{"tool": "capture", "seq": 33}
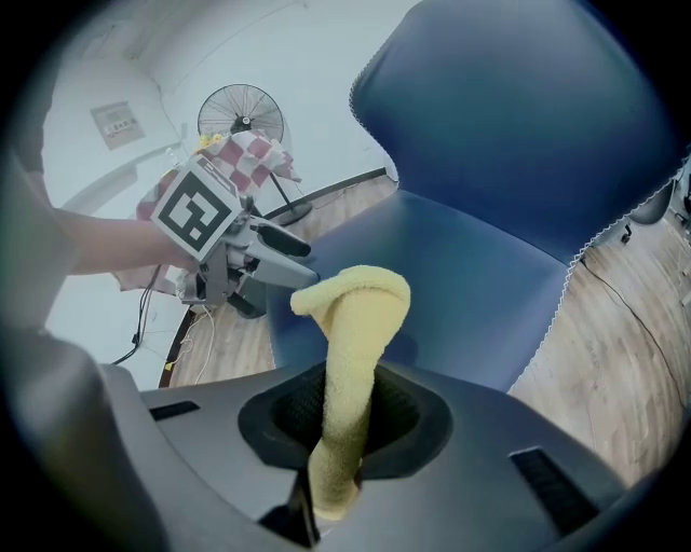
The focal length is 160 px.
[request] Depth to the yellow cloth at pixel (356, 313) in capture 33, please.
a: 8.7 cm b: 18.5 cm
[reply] a
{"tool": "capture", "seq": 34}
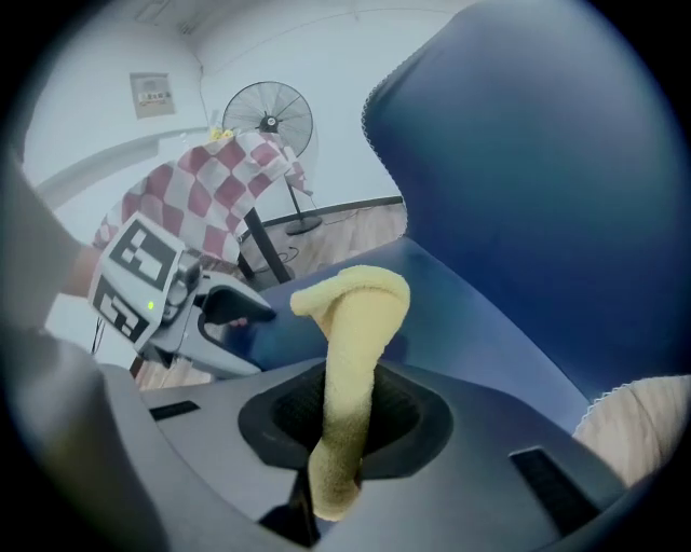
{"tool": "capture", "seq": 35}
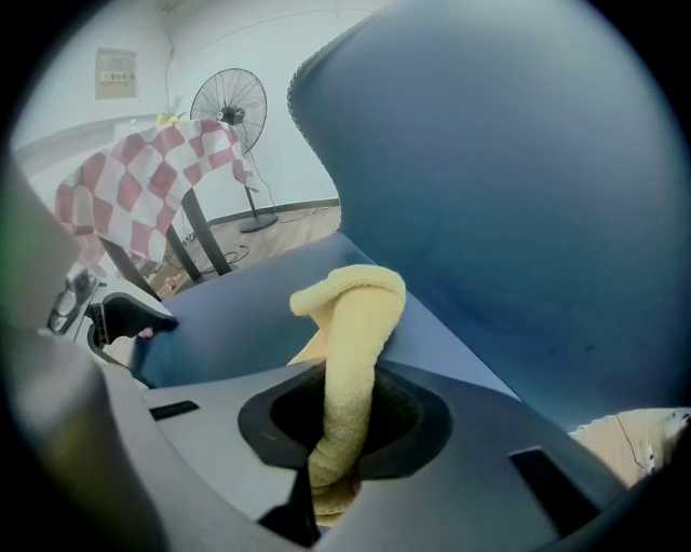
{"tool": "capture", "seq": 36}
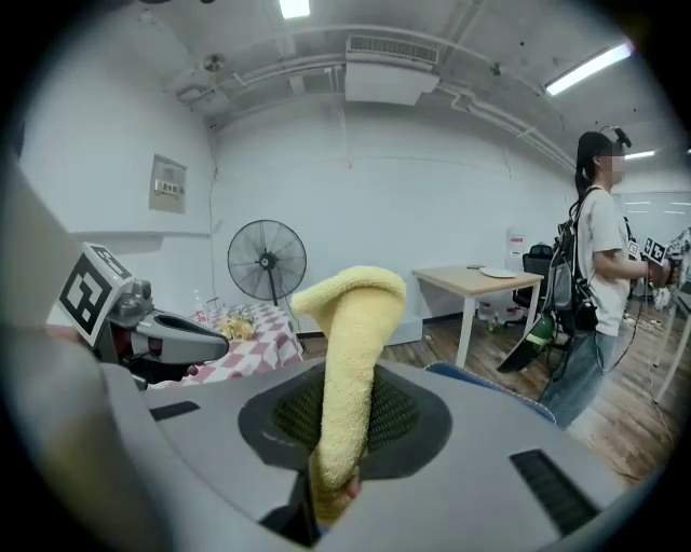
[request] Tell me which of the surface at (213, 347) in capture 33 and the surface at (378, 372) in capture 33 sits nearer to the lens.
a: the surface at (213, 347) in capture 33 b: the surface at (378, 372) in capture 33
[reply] b
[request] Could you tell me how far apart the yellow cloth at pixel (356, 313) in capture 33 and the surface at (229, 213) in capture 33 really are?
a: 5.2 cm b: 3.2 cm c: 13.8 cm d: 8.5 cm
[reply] c
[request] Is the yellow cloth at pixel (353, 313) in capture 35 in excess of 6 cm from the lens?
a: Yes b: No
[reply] a
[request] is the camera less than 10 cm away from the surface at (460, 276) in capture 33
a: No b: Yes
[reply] a
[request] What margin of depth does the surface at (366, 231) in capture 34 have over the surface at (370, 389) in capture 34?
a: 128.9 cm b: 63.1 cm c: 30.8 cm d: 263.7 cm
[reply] a
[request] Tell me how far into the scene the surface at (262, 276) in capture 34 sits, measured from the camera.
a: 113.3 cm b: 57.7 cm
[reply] a
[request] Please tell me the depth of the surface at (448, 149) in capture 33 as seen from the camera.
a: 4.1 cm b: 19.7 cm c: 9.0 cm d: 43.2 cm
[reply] b
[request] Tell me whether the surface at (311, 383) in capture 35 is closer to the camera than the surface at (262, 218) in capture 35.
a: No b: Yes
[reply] b
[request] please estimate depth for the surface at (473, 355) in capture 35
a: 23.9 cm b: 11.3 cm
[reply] b
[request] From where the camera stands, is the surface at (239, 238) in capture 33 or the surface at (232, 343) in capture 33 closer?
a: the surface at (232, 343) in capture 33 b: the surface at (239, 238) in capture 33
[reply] b
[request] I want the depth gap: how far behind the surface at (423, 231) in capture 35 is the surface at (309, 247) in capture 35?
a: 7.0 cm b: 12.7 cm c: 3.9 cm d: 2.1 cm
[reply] b
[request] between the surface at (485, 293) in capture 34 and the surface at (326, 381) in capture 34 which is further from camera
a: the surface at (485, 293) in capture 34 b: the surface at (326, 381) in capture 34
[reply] a
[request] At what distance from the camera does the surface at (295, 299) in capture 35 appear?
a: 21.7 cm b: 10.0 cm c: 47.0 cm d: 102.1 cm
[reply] b
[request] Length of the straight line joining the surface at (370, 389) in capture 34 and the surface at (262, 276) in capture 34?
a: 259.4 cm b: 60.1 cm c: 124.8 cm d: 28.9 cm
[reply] c
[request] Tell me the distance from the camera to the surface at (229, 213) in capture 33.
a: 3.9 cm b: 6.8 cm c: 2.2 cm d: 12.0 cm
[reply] d
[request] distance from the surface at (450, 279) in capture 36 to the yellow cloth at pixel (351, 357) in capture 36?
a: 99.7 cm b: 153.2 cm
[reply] b
